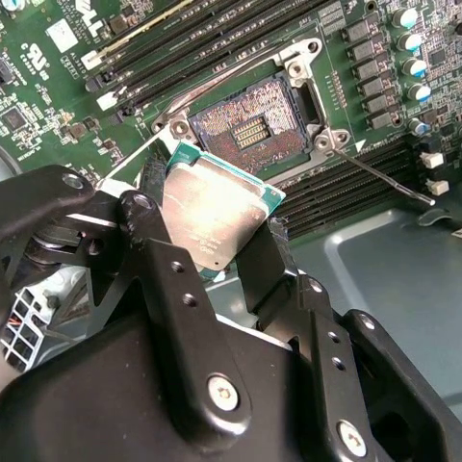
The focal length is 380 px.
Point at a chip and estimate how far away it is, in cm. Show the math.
Pixel: (214, 217)
Edge pixels: (163, 188), (252, 235)
Size in the image = √((252 - 163)² + (235 - 188)²) = 101 px
Actual size ≈ 4.0 cm
Depth = focal length × actual size / size in the image = 380 × 4.0 / 101 = 15.0 cm
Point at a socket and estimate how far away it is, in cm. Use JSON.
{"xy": [253, 135], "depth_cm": 22.5}
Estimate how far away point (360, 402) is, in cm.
7.7
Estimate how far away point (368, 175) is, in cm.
24.0
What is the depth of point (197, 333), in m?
0.073
